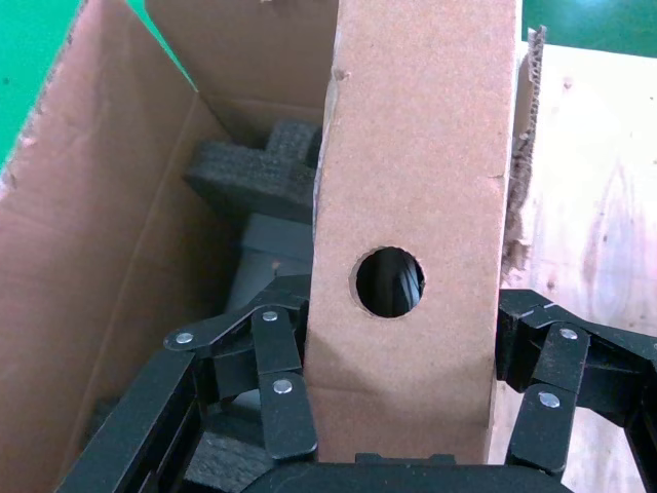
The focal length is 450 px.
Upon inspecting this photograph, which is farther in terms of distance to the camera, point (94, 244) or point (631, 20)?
point (631, 20)

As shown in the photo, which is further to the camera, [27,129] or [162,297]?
[162,297]

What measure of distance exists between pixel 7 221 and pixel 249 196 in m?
0.199

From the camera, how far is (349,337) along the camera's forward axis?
0.388ft

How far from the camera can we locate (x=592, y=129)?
0.909 m

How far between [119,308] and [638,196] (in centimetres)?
95.5

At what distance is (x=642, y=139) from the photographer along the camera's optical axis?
2.927ft

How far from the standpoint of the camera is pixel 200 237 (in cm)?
49.6

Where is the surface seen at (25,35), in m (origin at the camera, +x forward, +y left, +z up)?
(0.590, 0.383, 0.267)

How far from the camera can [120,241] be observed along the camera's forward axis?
1.262ft

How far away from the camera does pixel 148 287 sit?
432 millimetres

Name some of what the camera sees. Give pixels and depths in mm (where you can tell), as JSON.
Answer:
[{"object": "carton", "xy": [32, 298], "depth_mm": 316}, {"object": "box", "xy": [413, 205]}, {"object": "bare plywood board", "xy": [608, 205], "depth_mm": 877}, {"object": "black foam inserts", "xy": [252, 169], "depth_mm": 423}]

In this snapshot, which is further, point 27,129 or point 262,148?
point 262,148

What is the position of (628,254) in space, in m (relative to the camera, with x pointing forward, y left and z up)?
(0.855, -0.602, -0.015)

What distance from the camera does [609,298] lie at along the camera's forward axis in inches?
33.26

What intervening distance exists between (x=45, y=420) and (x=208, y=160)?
250mm

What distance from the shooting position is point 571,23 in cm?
104.0

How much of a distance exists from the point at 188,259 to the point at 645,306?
33.66 inches
